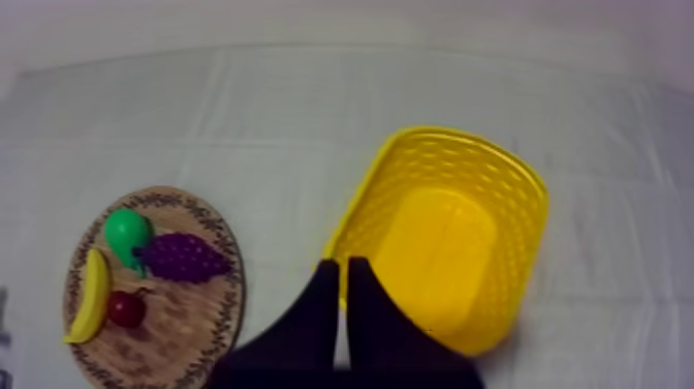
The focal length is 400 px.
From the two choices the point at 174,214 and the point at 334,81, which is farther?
the point at 334,81

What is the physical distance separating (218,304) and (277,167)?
19.6 centimetres

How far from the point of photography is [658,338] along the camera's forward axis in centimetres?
37.2

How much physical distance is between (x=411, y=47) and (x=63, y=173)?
644 millimetres

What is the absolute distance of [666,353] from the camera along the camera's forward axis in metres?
0.362

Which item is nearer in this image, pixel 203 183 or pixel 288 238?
pixel 288 238

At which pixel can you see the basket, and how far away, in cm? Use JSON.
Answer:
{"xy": [444, 238], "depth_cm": 46.1}

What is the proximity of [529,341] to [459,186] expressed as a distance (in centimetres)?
20.2

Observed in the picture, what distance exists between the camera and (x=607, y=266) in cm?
42.1

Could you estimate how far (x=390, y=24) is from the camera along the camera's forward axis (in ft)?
1.910

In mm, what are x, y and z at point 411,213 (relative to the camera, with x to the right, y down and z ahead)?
(63, 21, 474)

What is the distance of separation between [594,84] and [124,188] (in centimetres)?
75.2

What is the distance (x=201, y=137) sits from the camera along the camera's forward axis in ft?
1.861

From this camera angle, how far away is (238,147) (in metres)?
0.551

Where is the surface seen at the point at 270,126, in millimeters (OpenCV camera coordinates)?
(-127, -99, 560)

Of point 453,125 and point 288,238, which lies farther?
point 453,125

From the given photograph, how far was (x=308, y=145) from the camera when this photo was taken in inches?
21.20

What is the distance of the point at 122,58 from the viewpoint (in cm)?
68.7
